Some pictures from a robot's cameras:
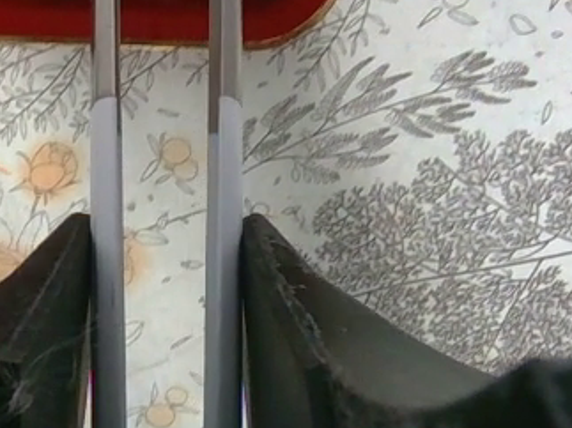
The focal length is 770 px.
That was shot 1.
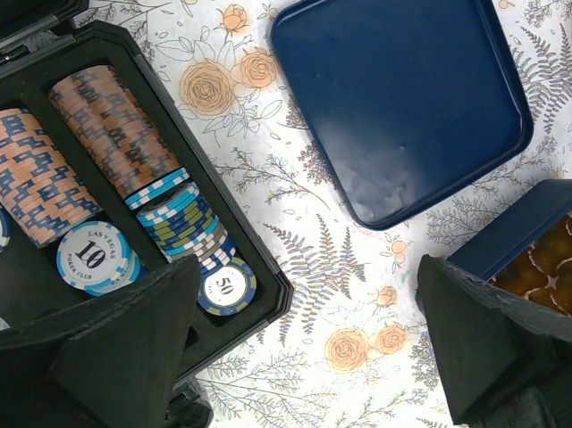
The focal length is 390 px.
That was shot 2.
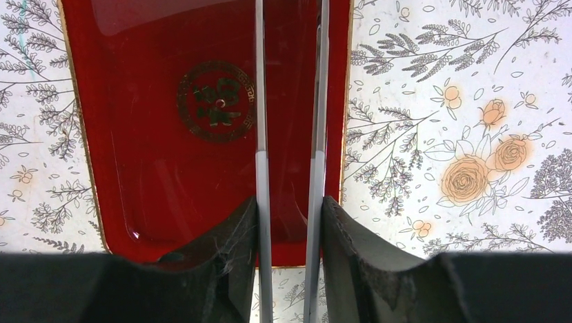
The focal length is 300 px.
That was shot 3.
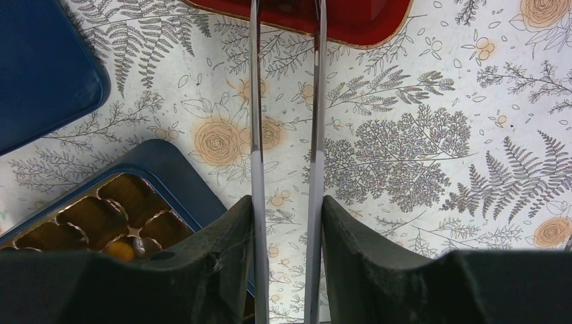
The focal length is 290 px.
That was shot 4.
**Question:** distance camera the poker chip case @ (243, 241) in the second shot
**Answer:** 25.1 cm

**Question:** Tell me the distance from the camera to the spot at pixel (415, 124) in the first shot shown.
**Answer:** 27.0 cm

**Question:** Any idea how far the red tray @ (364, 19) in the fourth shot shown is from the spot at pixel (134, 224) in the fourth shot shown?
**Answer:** 23.5 cm

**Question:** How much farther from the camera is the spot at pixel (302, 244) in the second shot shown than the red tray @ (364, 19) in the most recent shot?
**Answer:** 9.2 cm

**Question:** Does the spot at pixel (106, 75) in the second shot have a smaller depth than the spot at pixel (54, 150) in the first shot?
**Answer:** Yep

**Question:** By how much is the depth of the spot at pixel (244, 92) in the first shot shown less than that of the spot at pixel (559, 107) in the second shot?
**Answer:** 7.8 cm

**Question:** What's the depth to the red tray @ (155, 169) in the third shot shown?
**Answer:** 21.6 cm

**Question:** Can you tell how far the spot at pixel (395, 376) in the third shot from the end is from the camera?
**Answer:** 33.3 cm

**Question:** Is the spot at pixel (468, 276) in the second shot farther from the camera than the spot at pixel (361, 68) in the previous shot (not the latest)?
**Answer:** Nope

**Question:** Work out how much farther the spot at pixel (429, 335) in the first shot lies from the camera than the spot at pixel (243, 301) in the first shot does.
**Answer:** 16.7 cm

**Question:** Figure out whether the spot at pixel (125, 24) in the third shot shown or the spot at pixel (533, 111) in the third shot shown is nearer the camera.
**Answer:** The spot at pixel (125, 24) in the third shot shown

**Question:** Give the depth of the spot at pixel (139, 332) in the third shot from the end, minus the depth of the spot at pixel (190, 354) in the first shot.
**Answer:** -19.3 cm

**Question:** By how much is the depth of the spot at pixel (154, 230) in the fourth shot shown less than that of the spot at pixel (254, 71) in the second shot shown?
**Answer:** 5.2 cm

